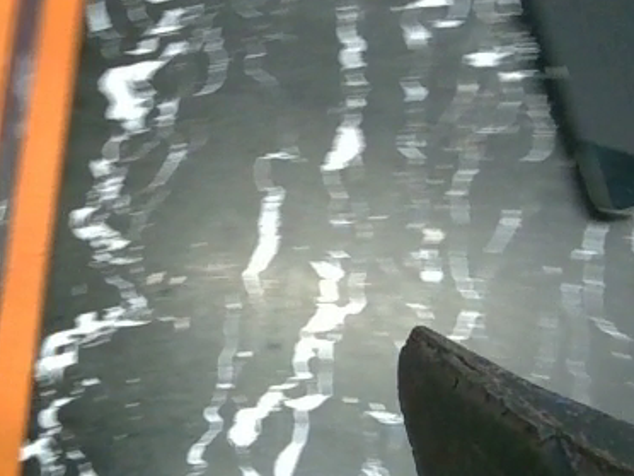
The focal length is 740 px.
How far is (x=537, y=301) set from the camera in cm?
43.1

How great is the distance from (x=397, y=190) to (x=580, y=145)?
10.6 centimetres

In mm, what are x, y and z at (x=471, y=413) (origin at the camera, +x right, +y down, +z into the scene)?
(23, 27, 117)

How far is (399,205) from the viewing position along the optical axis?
42.3 centimetres

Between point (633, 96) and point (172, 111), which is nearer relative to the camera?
point (172, 111)

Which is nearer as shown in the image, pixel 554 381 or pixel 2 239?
pixel 2 239

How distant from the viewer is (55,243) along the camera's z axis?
0.379m

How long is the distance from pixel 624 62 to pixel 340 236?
7.61 inches

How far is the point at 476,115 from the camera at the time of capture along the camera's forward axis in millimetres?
442

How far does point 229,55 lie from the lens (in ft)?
1.368

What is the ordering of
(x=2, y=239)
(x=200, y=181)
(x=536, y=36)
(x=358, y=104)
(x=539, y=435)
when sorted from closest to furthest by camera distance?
(x=539, y=435), (x=2, y=239), (x=200, y=181), (x=358, y=104), (x=536, y=36)

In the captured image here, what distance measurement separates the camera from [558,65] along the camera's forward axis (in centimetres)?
44.8

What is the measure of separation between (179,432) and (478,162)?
0.223m

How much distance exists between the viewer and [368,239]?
0.416 m

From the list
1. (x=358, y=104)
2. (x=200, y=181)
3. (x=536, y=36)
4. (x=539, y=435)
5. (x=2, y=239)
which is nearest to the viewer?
(x=539, y=435)

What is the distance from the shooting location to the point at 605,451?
90 mm

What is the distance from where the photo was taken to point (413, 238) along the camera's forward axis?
422 millimetres

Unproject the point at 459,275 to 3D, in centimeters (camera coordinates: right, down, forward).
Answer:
(7.6, 2.1, 42.4)

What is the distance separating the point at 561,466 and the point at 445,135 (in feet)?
1.173

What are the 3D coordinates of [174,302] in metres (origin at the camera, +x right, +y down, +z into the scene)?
(-0.077, 0.035, 0.388)

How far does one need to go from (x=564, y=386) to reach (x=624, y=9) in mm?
219

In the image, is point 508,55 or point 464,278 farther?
point 508,55

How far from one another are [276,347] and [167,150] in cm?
12.2
